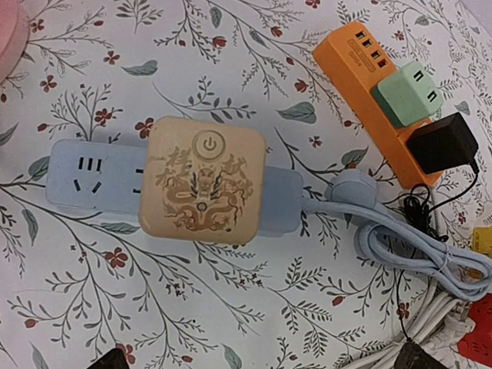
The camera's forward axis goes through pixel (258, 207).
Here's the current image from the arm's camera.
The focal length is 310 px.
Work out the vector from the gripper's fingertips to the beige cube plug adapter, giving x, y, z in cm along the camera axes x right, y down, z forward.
(-2.5, -7.0, 4.5)

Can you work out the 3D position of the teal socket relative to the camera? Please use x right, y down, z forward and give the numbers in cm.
(10.9, -8.0, 20.0)

